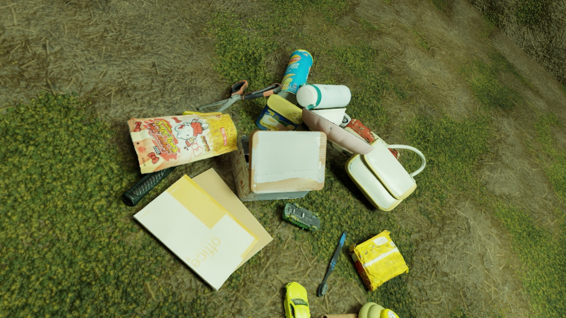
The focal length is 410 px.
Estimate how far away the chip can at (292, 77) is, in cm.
115.7
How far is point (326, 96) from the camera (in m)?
1.086
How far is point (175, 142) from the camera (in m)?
0.806
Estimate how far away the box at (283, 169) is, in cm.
88.6
